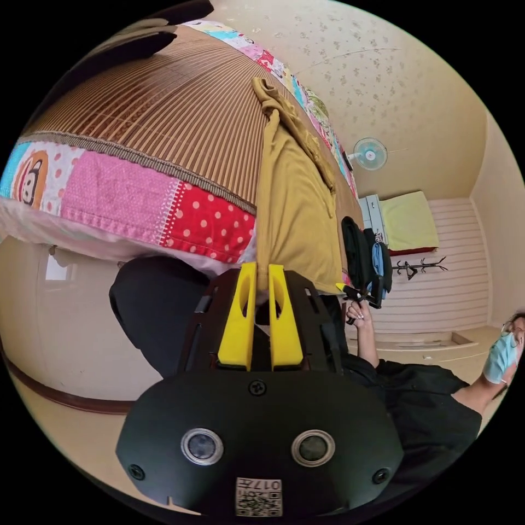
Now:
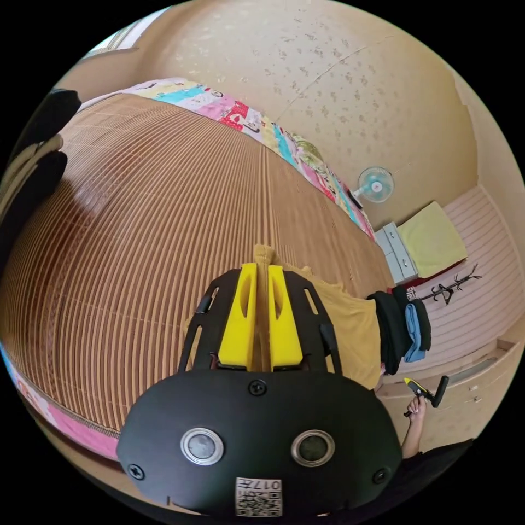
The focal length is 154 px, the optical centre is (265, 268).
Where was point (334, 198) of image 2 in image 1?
[330, 148]
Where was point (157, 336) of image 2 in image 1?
[237, 146]
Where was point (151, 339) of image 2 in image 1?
[234, 146]
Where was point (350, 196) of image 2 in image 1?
[344, 157]
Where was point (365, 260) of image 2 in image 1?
[346, 202]
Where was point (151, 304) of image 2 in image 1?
[235, 131]
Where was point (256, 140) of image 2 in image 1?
[282, 84]
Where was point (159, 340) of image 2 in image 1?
[238, 149]
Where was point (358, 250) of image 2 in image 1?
[342, 192]
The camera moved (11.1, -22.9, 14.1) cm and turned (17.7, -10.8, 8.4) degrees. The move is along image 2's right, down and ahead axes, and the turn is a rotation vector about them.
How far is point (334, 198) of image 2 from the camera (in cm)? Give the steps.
In image 1: (330, 148)
Lens distortion: too large to triangulate
Estimated depth ≈ 100.1 cm
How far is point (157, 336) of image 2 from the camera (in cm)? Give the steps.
In image 1: (237, 146)
Lens distortion: too large to triangulate
Estimated depth ≈ 15.9 cm
